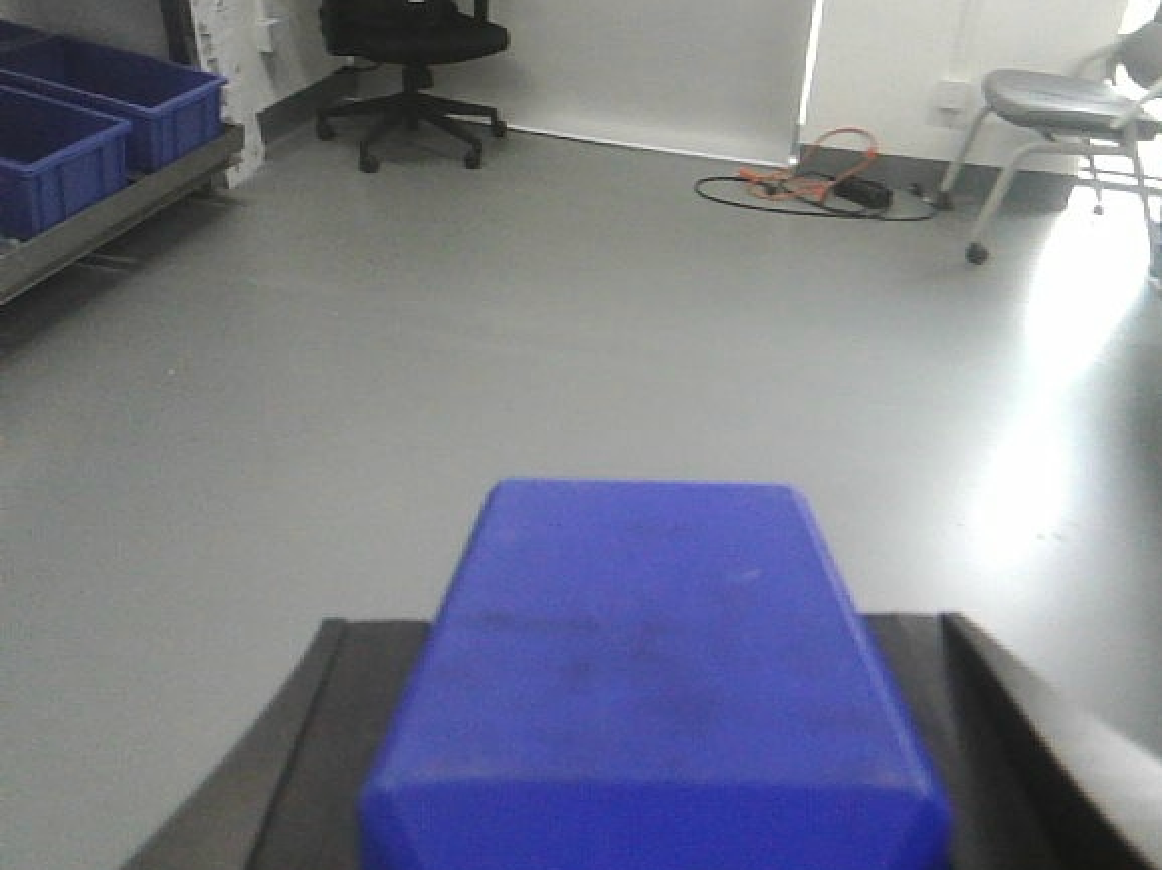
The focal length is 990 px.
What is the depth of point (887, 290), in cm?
263.5
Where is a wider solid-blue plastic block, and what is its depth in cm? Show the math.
Location: (650, 732)
Edges: (403, 704), (899, 704)
Span in the image = 899 − 403 = 496 px
Actual span ≈ 4.0 cm
Distance = focal length × actual span / span in the image = 990 × 4.0 / 496 = 8.0 cm
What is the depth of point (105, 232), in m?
2.279
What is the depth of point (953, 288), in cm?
267.0
